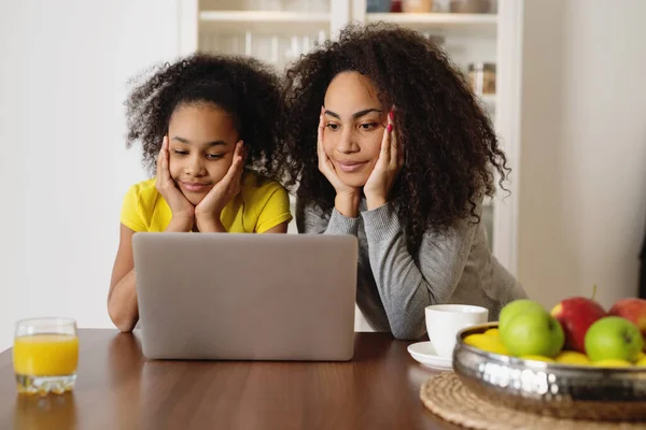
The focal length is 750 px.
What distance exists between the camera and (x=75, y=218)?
305 cm

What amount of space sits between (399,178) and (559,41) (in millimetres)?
1669

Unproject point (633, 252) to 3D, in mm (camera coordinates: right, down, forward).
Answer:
(1247, 149, 3002)

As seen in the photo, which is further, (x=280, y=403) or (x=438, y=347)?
(x=438, y=347)

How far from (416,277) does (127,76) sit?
201cm

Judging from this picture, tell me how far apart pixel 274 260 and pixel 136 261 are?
20 cm

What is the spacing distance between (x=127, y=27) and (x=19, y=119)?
58 centimetres

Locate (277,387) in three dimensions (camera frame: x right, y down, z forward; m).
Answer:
(-0.06, 0.22, 0.95)

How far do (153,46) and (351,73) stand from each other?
1655 millimetres

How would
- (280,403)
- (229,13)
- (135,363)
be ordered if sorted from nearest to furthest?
1. (280,403)
2. (135,363)
3. (229,13)

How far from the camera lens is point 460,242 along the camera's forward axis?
59.0 inches

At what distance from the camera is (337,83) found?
1602 millimetres

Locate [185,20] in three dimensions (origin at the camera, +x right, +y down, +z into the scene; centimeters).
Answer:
(-49, -69, 266)

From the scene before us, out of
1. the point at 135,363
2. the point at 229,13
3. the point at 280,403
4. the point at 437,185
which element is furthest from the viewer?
the point at 229,13

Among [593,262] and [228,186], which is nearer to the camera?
[228,186]

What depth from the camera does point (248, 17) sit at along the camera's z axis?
2695 mm

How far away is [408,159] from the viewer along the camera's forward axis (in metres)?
1.57

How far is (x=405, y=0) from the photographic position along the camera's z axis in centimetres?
269

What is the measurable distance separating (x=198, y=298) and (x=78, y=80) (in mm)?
2248

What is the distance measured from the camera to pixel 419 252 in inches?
59.9

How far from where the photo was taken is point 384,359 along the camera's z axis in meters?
1.14

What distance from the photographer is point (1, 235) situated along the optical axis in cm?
308

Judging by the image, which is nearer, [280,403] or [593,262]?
[280,403]
